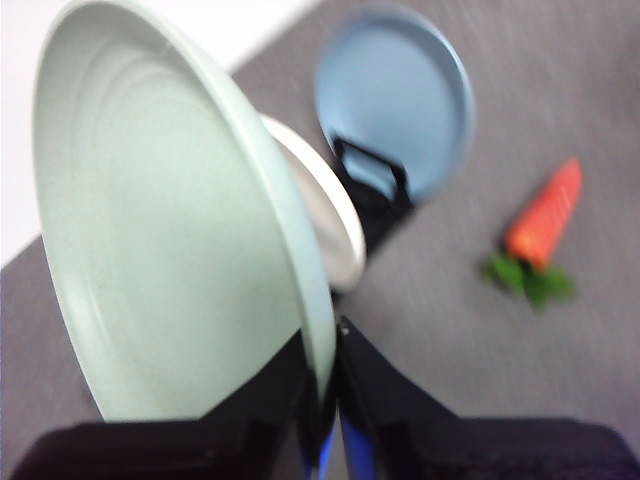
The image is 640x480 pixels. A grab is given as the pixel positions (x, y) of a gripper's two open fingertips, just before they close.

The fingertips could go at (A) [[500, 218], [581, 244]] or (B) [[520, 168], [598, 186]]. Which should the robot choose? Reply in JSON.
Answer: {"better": "A", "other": "off_balance"}

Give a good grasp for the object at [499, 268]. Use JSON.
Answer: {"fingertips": [[513, 217], [571, 235]]}

